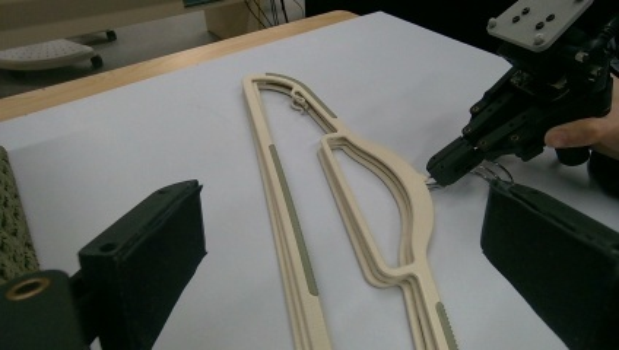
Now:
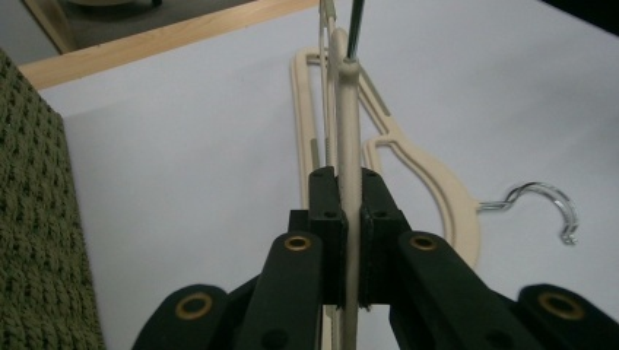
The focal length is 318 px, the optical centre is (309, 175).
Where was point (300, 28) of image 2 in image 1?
[247, 63]
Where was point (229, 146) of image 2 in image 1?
[191, 161]
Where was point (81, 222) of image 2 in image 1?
[32, 244]
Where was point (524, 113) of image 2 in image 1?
[448, 114]
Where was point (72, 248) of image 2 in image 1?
[27, 264]
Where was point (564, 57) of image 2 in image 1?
[471, 73]
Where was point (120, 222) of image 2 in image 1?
[79, 240]
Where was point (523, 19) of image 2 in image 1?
[435, 48]
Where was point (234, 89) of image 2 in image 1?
[190, 114]
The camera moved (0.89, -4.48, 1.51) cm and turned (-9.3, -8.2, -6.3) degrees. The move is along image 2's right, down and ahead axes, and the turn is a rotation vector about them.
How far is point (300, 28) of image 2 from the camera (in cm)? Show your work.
Match in image 1: (247, 63)
Lens distortion: small
Without the rotation = (247, 63) rotated by (9.3, 8.2, 6.3) degrees = (307, -1)
Parallax in y = -1 - 28 = -29 px
Pixels from centre = -1 - 175 = -176 px
Depth = (focal length × move down - pixels from centre × move ahead) / parallax = (318 × (-4.48) - (-176) × 1.51) / (-29) = (-1424.64 - (-265.76)) / (-29) = -1158.88 / (-29) = 40.0 cm
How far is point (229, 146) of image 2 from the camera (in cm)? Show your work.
Match in image 1: (191, 161)
Lens distortion: small
Without the rotation = (191, 161) rotated by (9.3, 8.2, 6.3) degrees = (243, 100)
Parallax in y = 100 - 146 = -46 px
Pixels from centre = 100 - 175 = -75 px
Depth = (focal length × move down - pixels from centre × move ahead) / parallax = (318 × (-4.48) - (-75) × 1.51) / (-46) = (-1424.64 - (-113.25)) / (-46) = -1311.39 / (-46) = 28.5 cm
